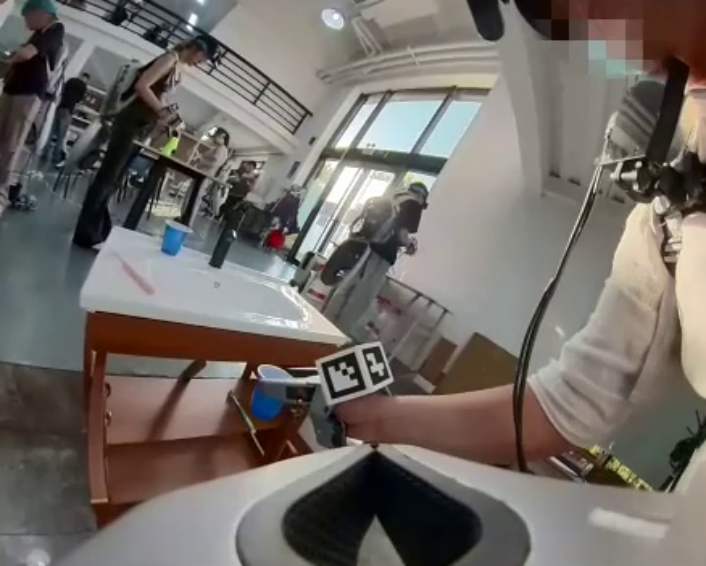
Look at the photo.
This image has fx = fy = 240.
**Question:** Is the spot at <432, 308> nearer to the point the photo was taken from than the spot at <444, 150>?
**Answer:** yes

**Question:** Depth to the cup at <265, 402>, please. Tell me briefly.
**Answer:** Approximately 1.2 ft.

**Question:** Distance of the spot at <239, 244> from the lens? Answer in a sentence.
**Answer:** The camera is 13.3 ft from the spot at <239, 244>.

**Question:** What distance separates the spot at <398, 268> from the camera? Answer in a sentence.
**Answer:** I'd say 10.0 ft.

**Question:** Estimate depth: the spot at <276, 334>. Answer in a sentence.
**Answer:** I'd say 1.7 ft.

